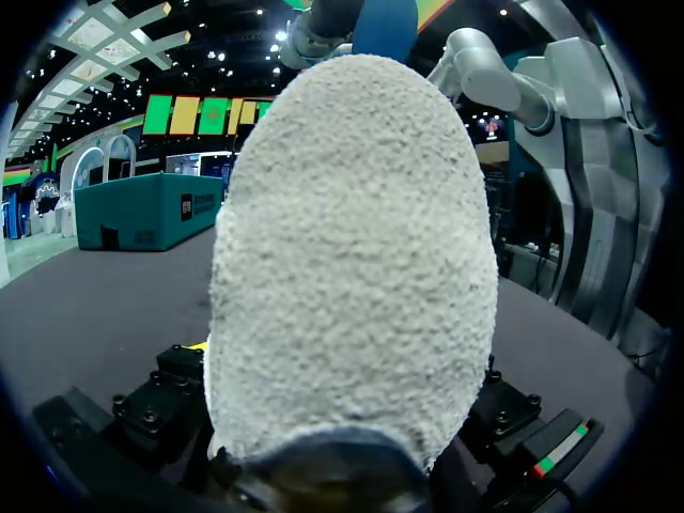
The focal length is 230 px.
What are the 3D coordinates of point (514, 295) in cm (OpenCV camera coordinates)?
(26.8, 5.9, 25.5)

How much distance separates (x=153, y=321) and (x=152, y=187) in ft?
0.89

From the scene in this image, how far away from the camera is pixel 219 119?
3977mm

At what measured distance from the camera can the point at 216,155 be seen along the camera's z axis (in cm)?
413.3

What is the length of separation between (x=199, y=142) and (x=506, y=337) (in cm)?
565.7

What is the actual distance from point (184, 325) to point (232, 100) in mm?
5628

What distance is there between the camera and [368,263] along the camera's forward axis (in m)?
0.05

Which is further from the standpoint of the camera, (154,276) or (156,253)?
(156,253)

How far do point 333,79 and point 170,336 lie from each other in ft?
0.61

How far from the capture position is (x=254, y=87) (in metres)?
3.95

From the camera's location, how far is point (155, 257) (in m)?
0.29

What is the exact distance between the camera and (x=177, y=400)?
0.150ft

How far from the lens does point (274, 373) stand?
0.146 feet

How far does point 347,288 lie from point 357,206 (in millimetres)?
18

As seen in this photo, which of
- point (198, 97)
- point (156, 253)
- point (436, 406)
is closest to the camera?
point (436, 406)

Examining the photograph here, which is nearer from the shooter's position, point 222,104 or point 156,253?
point 156,253

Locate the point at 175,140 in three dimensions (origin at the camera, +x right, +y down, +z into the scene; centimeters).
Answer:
(-362.7, -263.5, 371.7)

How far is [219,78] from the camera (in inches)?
137.86

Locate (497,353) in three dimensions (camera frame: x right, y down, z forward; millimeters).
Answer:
(134, 80, 139)

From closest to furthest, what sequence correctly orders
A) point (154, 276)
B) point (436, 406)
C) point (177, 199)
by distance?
point (436, 406) → point (154, 276) → point (177, 199)

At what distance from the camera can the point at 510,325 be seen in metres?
0.18

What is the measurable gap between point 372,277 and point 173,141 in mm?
5817

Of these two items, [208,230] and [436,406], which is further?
[208,230]
